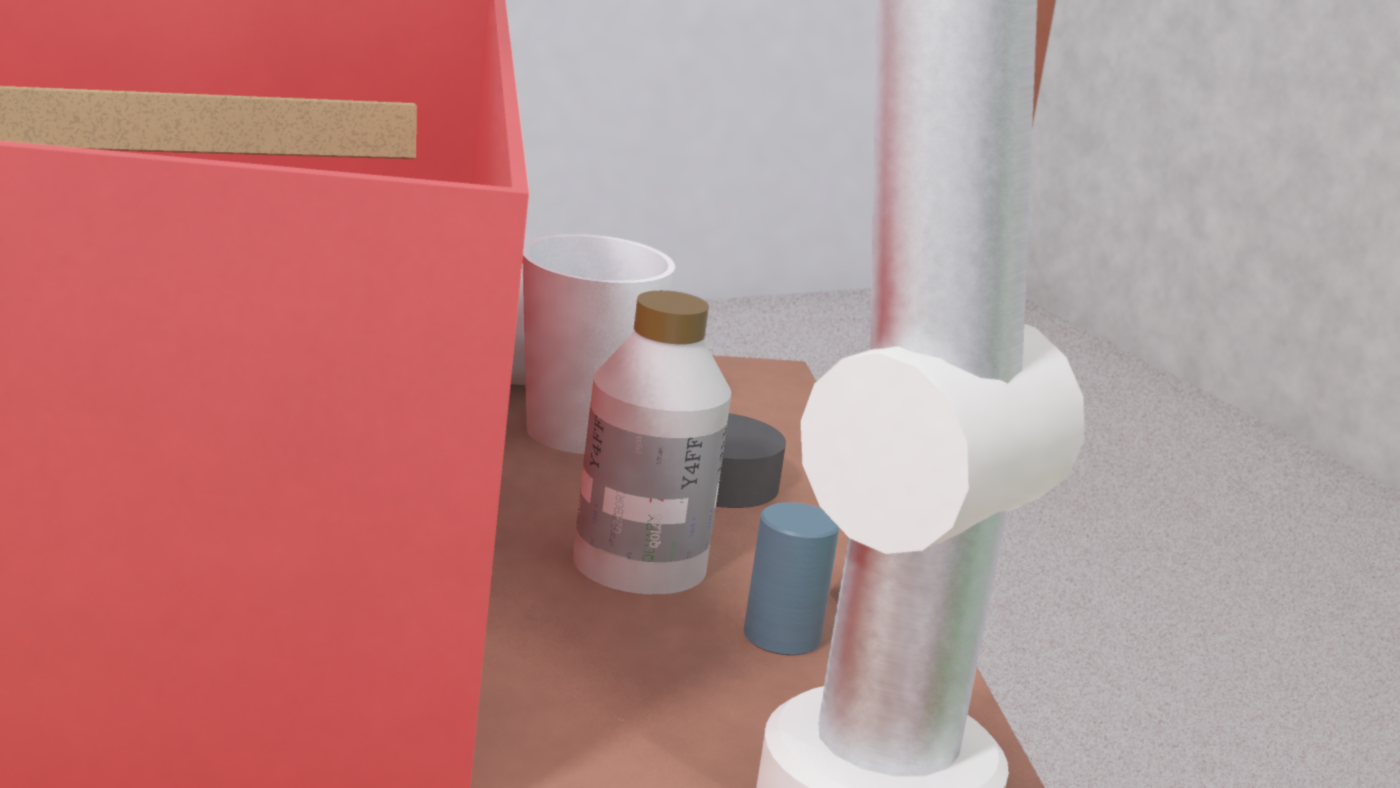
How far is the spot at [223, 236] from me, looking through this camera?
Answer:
~0.601 metres
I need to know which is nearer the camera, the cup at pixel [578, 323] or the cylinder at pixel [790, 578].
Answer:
the cylinder
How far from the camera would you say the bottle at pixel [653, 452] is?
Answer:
~0.841 metres
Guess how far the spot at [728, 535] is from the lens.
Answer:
~0.930 metres
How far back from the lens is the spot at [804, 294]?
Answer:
~4.072 metres
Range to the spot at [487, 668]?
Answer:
~0.788 metres
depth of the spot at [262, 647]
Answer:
~0.651 metres
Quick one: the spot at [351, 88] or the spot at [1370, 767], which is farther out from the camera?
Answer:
the spot at [1370, 767]
